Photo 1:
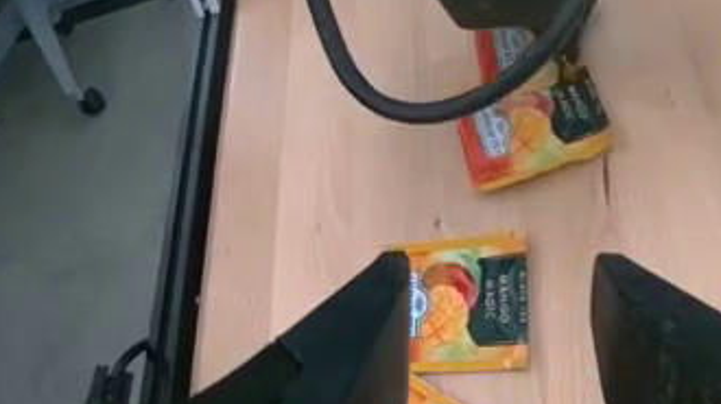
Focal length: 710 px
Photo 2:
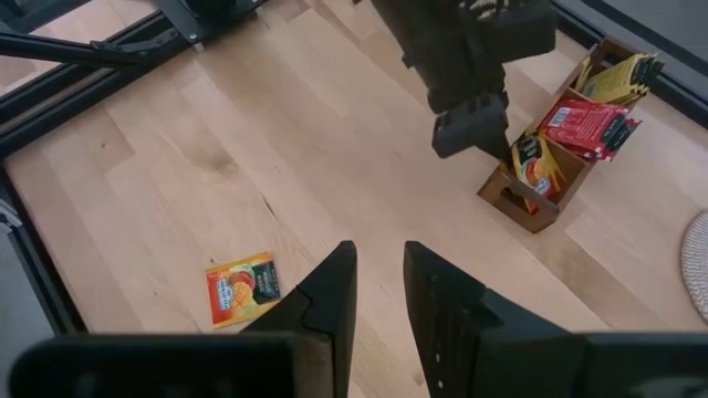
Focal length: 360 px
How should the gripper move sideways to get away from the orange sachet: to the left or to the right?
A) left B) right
B)
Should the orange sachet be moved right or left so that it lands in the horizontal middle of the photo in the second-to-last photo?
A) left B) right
A)
